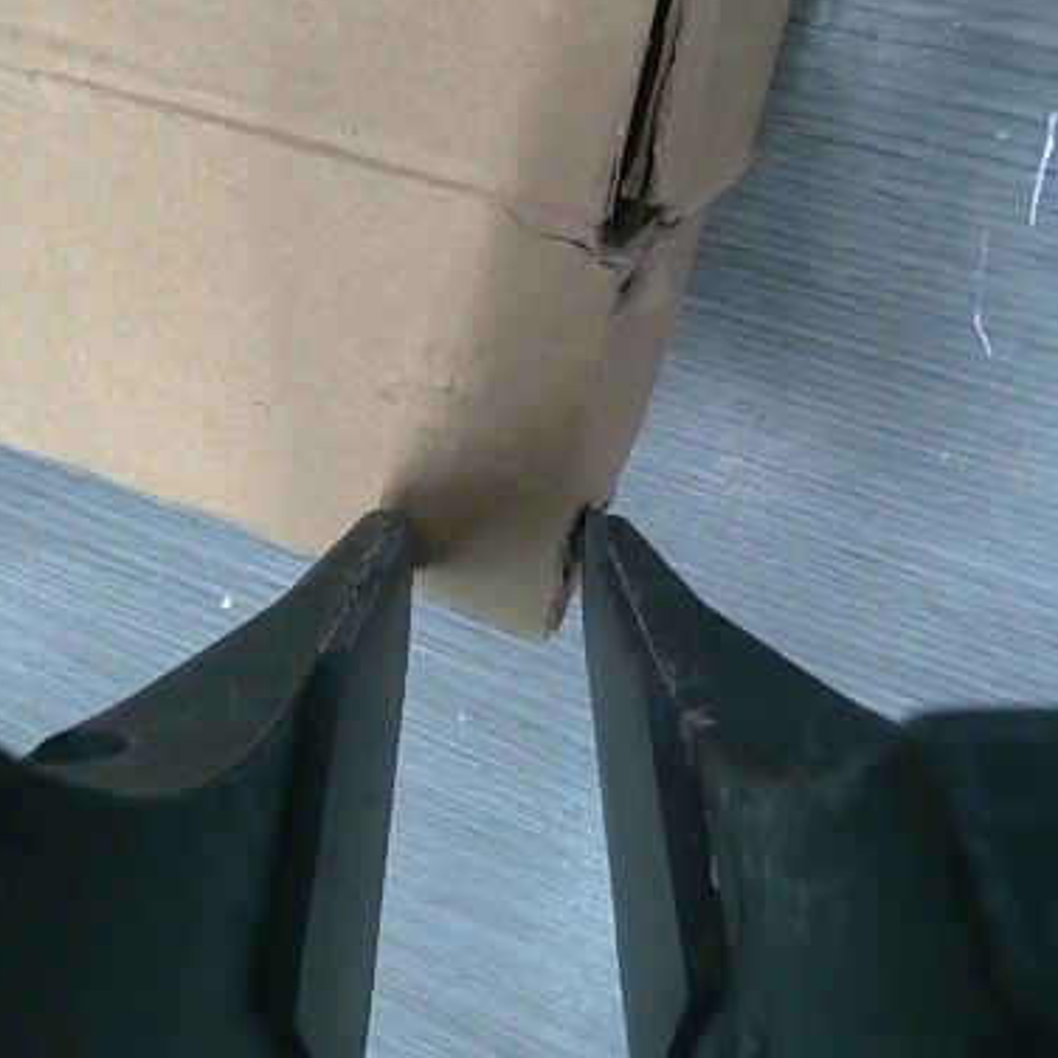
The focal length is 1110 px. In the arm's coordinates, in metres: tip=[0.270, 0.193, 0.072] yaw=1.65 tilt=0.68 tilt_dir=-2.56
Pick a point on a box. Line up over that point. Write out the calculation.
Box: pixel (232, 108)
Where the gripper would land: (486, 527)
Error right in the image ≈ -0.031 m
Error up in the image ≈ 0.056 m
Image right, in the arm's axes = (cos(yaw), sin(yaw)) = (cos(1.65), sin(1.65)) = (-0.079, 0.997)
Image up, in the arm's axes = (-sin(yaw), cos(yaw)) = (-0.997, -0.079)
Move = error right · image right + error up · image up = -0.031 · (-0.079, 0.997) + 0.056 · (-0.997, -0.079) = (-0.053, -0.035) m
Target = tip + move = (0.270, 0.193) + (-0.053, -0.035) = (0.217, 0.158) m
Length of the move = √((-0.053)² + (-0.035)²) = 0.064 m
Lined up before moving (within 0.02 m)? 0.064 ≥ 0.02, so no
